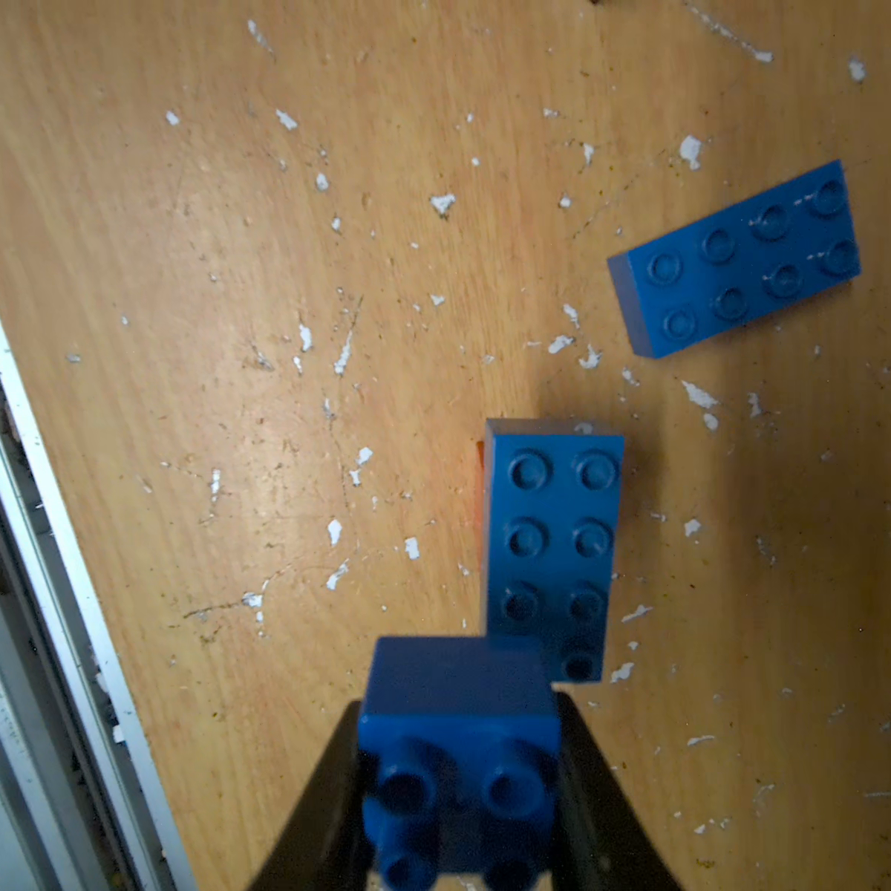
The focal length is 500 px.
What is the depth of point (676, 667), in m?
0.20
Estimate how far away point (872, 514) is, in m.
0.18
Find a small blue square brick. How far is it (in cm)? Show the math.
Position in the image: (459, 722)
Endpoints: (371, 764), (556, 764)
Size in pixels = 556 - 371 = 185 px
Physical size ≈ 2.7 cm
Depth = focal length × physical size / size in pixels = 500 × 2.7 / 185 = 7.3 cm
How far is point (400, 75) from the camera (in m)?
0.15
